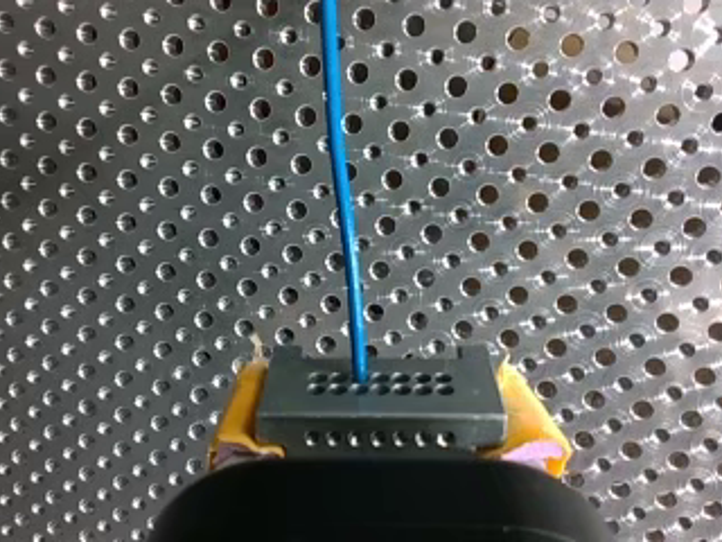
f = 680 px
Estimate the real-world distance between the spot at (244, 484) and the dark connector @ (380, 405). In m, please.
0.037 metres
Give me the depth of the spot at (271, 245). In m, please.
0.305 metres
Let me know whether the dark connector @ (380, 405) is farther from the camera than 0.2 metres.
No
Which sits closer to the camera, the spot at (244, 484) or the spot at (66, 100), in this frame?
The spot at (244, 484)
Straight-line distance, the spot at (705, 37) to the spot at (66, 100) (m)?
0.264 metres
